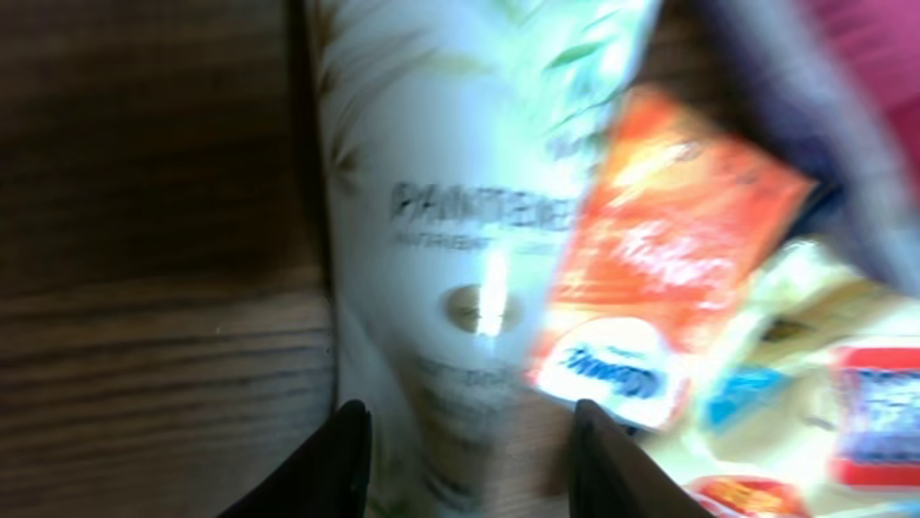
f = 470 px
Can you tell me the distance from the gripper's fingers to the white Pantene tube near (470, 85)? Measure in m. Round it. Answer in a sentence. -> The white Pantene tube near (470, 85) lies roughly 0.07 m from the fingertips.
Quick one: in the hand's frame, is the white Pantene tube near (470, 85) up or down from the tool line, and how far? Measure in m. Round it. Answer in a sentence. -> The up/down move of the end effector in its own frame that lines it up with the white Pantene tube near (470, 85) is 0.06 m up.
